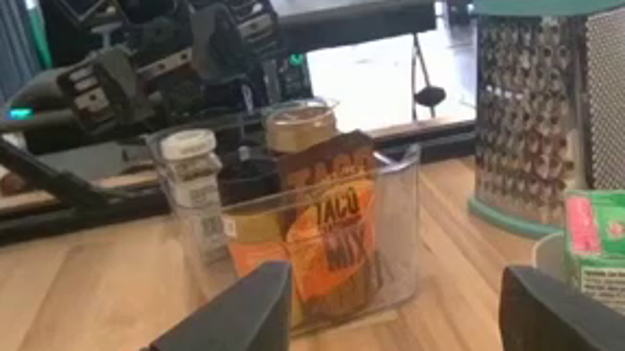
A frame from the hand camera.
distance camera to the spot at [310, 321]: 487 mm.
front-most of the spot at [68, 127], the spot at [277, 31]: The spot at [277, 31].
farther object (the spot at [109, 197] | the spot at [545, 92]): The spot at [109, 197].
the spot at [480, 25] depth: 588 mm.
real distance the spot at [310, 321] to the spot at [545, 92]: 250 mm.
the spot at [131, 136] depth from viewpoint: 636 mm.
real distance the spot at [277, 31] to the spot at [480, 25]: 170 mm.
